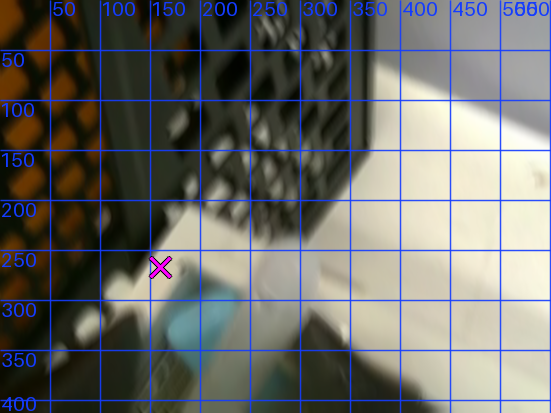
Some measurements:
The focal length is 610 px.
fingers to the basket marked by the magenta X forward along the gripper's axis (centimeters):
3.0
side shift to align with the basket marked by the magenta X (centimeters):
left: 1.9
